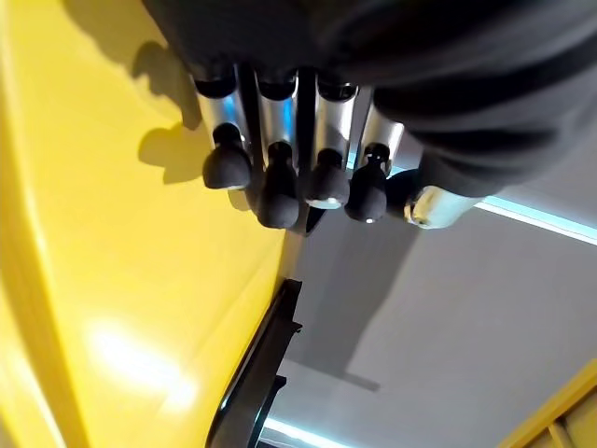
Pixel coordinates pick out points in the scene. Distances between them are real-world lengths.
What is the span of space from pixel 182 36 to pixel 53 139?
39 millimetres

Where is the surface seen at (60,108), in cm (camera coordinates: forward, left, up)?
(6.6, 5.7, 3.1)

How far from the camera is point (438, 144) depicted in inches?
2.65

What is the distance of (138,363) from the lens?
0.140m

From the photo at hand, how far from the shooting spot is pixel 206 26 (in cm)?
6.4

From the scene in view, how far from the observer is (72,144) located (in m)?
0.072

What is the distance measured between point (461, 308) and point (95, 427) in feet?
2.793

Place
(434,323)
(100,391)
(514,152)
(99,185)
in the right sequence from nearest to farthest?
1. (514,152)
2. (99,185)
3. (100,391)
4. (434,323)

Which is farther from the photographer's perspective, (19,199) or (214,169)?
(214,169)

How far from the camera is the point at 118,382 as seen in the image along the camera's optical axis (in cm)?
12.9

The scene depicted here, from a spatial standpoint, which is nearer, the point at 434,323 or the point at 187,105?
the point at 187,105

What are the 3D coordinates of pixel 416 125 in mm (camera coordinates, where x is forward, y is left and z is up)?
(63, -24, 25)

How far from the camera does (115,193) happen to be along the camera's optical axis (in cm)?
9.0

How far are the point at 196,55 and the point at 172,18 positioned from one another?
1.1cm

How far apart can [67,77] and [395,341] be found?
0.929 metres

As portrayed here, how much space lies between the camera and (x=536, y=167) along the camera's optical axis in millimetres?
63

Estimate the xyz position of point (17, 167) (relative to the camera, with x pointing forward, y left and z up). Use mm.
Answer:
(63, 64, 16)

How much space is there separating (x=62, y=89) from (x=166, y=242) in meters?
0.072

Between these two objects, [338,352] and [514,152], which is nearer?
[514,152]

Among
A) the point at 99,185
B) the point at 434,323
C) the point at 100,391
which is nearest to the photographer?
the point at 99,185

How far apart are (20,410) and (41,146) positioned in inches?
3.34

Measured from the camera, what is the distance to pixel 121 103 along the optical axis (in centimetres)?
8.0

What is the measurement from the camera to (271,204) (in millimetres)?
103
